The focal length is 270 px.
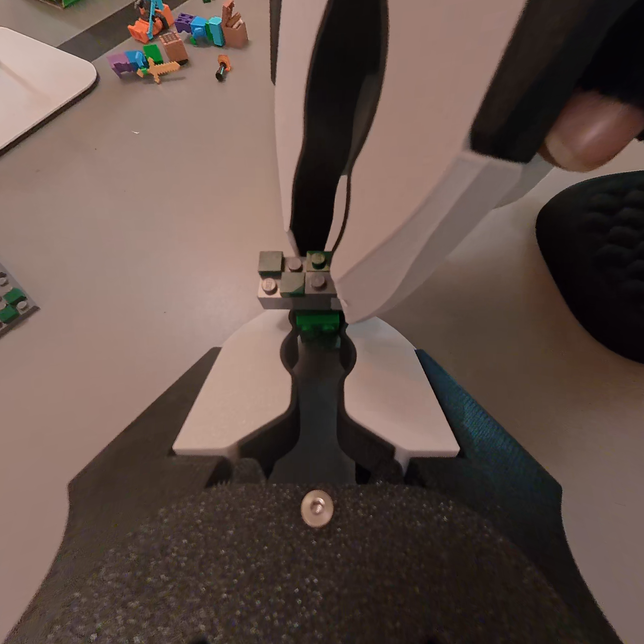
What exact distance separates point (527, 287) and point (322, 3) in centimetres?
17.4

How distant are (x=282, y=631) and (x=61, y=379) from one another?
0.177m

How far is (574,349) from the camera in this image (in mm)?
153

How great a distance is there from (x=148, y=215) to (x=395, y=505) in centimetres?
22.1

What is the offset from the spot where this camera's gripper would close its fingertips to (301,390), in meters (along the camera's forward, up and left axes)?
(0.002, -0.046, 0.010)

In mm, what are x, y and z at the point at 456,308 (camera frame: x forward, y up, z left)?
(162, 8, -81)

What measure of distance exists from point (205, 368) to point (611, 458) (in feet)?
0.630

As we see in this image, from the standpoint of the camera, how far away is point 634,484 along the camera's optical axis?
0.422 feet

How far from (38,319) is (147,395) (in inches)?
3.41

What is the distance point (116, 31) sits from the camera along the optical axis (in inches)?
10.61

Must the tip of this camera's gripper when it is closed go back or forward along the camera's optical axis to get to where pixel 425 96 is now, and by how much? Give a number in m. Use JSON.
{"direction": "back", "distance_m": 0.102}

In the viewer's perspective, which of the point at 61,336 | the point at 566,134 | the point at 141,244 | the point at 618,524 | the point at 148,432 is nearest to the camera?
the point at 566,134

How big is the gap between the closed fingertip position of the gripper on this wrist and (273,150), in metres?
0.146

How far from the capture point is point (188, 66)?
0.816 feet

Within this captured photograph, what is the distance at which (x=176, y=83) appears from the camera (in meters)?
0.240

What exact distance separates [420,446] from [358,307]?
0.125 feet

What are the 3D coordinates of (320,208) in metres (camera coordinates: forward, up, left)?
(0.088, 0.037, 0.000)

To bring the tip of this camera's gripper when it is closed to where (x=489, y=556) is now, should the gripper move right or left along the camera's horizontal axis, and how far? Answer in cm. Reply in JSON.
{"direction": "right", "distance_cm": 2.8}

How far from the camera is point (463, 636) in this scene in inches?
1.44

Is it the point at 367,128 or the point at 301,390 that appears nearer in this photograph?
the point at 367,128

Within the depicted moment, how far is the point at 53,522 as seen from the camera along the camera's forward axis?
12.4 cm

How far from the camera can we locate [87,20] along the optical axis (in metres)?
0.277

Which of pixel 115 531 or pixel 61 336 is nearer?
pixel 115 531

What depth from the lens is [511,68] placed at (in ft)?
0.108

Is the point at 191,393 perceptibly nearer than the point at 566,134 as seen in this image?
No

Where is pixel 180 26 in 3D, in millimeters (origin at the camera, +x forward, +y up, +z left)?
(253, 276, 133)

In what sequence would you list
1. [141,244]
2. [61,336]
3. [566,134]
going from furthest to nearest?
[141,244] → [61,336] → [566,134]
